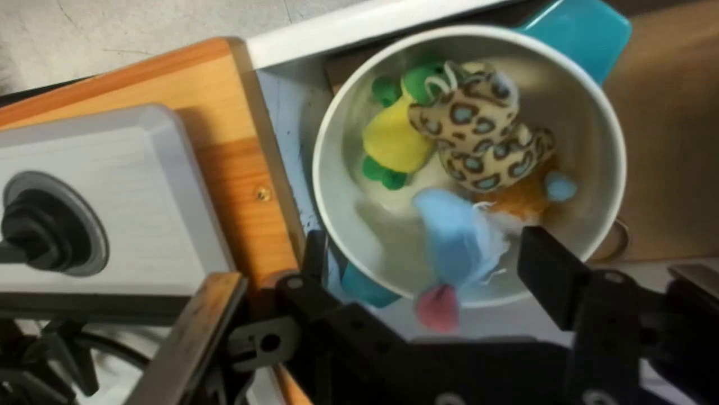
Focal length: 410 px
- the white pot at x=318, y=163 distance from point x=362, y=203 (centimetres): 5
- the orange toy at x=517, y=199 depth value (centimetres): 19
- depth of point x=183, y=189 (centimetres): 15
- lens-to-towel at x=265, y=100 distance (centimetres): towel not found
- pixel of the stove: x=140, y=190
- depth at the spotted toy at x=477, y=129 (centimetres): 15
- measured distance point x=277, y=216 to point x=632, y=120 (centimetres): 17
